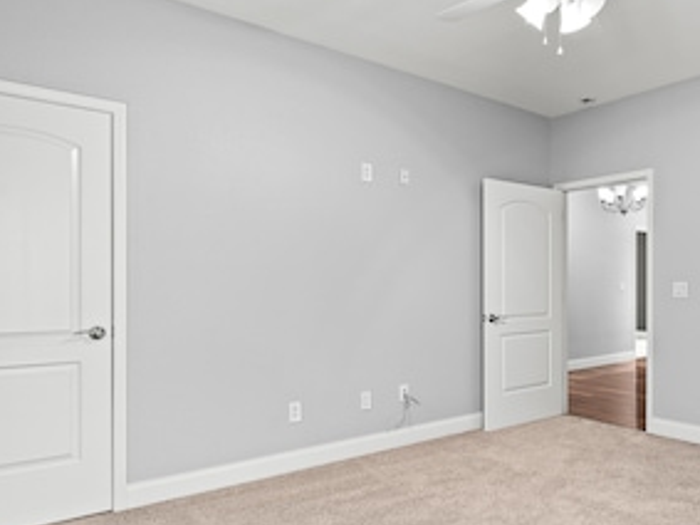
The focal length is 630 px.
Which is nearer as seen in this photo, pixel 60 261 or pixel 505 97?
pixel 60 261

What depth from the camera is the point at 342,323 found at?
170 inches

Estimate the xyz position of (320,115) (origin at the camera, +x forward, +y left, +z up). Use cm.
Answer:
(425, 13, 93)

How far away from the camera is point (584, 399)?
5786mm

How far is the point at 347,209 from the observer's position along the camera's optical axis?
434 centimetres

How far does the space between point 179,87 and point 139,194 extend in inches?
24.8

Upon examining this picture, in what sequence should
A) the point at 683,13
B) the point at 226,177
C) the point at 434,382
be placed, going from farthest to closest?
the point at 434,382 → the point at 226,177 → the point at 683,13

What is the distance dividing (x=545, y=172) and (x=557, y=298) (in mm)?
1126

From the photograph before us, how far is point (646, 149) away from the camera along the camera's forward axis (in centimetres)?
443

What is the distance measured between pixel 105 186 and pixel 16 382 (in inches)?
39.4

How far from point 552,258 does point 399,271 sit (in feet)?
5.02

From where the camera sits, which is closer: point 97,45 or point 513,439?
point 97,45

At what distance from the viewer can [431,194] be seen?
15.4 feet

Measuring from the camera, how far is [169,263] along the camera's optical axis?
3.78 m

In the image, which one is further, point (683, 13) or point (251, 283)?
point (251, 283)

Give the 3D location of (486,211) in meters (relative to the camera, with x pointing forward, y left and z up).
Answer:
(4.87, -1.09, 0.40)

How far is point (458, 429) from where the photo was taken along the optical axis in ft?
15.5

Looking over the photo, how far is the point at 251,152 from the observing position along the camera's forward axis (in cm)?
402

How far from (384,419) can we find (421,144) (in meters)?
1.98

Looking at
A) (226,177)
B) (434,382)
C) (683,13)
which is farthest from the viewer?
(434,382)

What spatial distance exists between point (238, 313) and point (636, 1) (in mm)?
2823

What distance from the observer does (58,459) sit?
11.4 feet

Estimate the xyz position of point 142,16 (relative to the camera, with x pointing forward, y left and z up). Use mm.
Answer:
(3752, 995, 1274)
